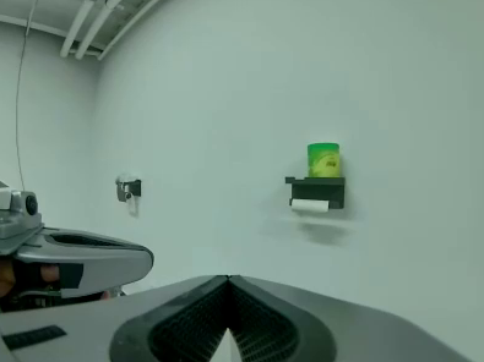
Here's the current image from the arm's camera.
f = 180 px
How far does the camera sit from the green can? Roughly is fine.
~18 inches
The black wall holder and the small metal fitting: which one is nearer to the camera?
The black wall holder
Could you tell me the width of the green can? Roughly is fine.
~3 inches
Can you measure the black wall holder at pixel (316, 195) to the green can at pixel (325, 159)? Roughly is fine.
~4 inches
